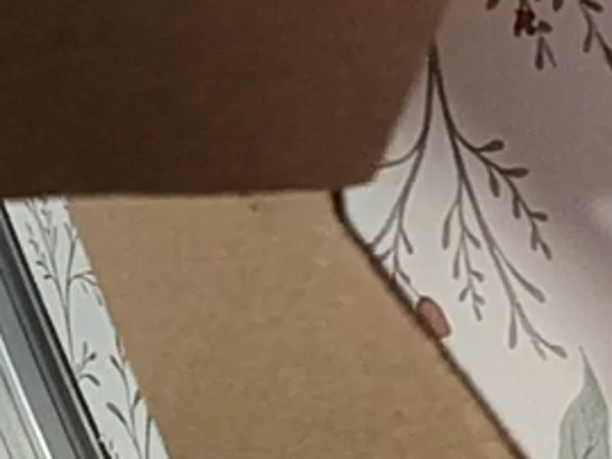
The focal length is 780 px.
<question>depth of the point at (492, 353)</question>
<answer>Estimated at 12.9 centimeters.</answer>
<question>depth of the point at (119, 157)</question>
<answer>Estimated at 4.2 centimeters.</answer>
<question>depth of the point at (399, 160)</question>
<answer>Estimated at 13.5 centimeters.</answer>
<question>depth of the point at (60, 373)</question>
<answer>Estimated at 25.8 centimeters.</answer>
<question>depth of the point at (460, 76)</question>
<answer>Estimated at 12.2 centimeters.</answer>
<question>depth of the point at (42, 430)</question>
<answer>Estimated at 27.1 centimeters.</answer>
